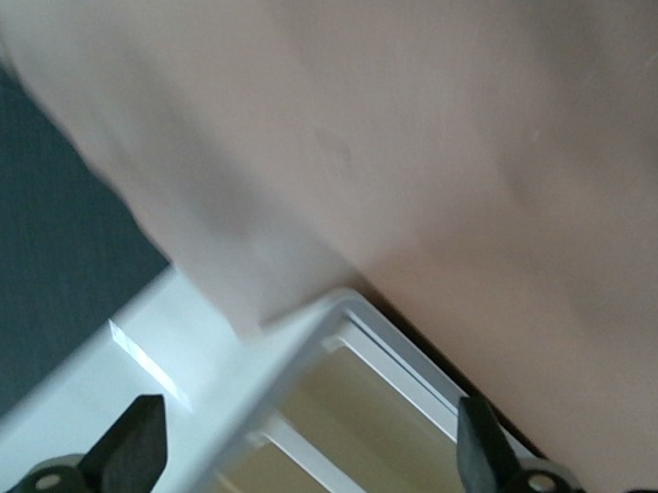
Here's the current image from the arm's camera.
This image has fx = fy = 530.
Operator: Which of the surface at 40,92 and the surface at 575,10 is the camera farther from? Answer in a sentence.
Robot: I think the surface at 40,92.
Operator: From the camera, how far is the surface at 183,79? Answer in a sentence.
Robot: The surface at 183,79 sits about 28.9 cm away.
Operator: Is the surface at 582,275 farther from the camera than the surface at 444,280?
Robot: no
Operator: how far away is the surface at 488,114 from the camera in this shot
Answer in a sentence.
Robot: The camera is 15.9 cm from the surface at 488,114.
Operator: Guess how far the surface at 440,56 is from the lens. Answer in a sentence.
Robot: It's roughly 15.5 cm from the lens.
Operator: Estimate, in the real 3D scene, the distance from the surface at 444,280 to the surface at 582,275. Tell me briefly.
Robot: 7.8 cm or so.
